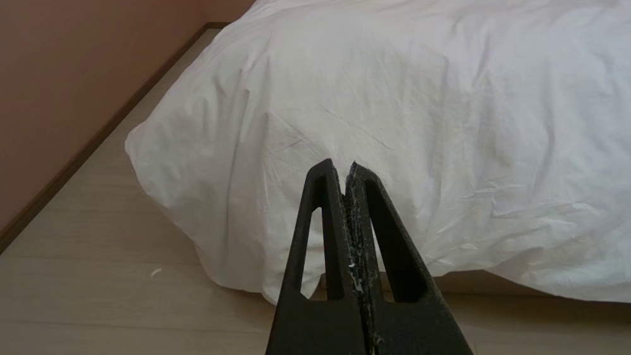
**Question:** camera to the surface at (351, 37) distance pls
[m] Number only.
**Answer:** 0.659

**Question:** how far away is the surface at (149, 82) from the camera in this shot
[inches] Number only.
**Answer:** 76.9

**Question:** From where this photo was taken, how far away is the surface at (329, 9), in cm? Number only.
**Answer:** 73.1

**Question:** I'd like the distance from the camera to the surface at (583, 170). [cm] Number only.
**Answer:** 59.0

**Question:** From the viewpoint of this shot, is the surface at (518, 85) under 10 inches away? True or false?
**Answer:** false

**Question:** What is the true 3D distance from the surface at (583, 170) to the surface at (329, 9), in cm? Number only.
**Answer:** 48.4

